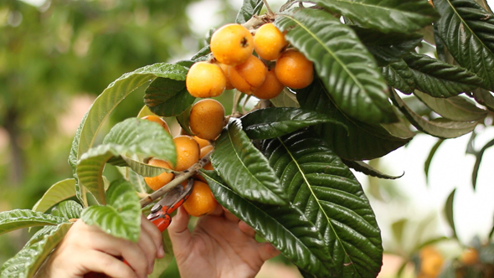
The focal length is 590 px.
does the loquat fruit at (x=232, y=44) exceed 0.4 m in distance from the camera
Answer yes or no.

yes

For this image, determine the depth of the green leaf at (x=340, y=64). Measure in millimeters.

476 mm

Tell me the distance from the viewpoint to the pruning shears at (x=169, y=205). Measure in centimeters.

58.4 cm

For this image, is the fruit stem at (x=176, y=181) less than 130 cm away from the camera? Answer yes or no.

yes

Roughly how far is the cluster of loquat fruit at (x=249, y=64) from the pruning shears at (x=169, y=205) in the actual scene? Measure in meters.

0.161 m

